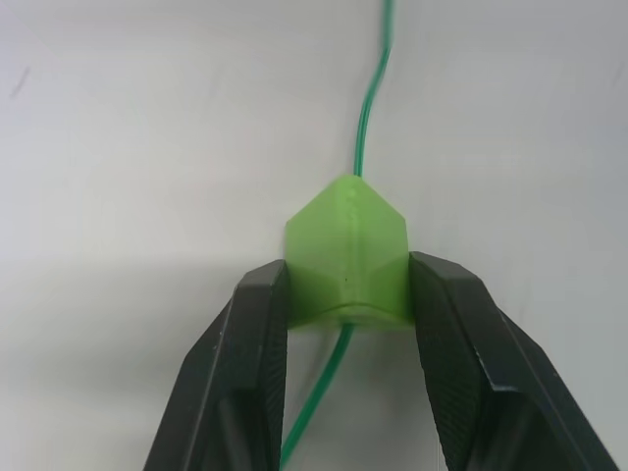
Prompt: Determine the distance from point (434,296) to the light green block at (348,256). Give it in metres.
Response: 0.020 metres

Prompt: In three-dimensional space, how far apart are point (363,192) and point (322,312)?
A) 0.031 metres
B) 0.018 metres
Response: A

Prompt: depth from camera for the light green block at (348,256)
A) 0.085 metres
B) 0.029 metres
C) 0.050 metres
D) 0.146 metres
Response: A

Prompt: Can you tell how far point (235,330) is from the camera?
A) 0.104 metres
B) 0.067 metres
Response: B

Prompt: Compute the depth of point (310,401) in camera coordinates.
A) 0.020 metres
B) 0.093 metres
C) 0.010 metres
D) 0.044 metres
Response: B

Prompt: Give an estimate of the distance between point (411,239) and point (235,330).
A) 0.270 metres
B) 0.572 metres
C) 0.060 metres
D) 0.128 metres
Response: C

